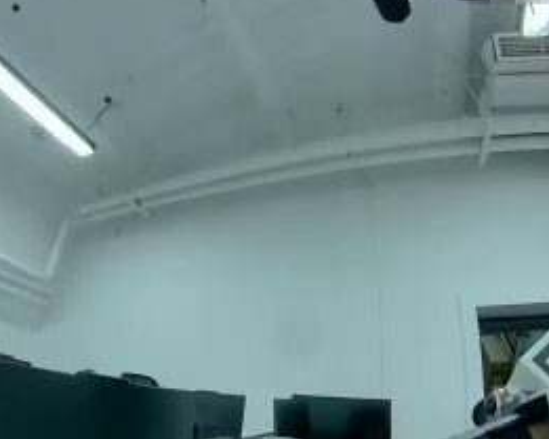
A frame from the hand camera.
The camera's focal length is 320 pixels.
Input: Could you check which is nearer to the camera, the spot at pixel (95, 295) or the spot at pixel (7, 393)?
(1) the spot at pixel (95, 295)
(2) the spot at pixel (7, 393)
Output: 2
Input: Could you check which is nearer to the camera, the spot at pixel (22, 244) or the spot at pixel (41, 13)?
(1) the spot at pixel (22, 244)
(2) the spot at pixel (41, 13)
Output: 2
Input: Is it more than 1.6 metres from the camera to the spot at pixel (209, 93)?
(1) Yes
(2) No
Output: 1
